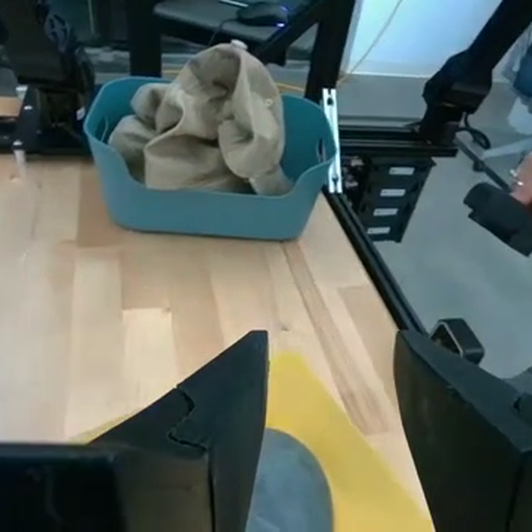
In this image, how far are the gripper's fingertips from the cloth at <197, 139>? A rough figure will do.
about 0.44 m
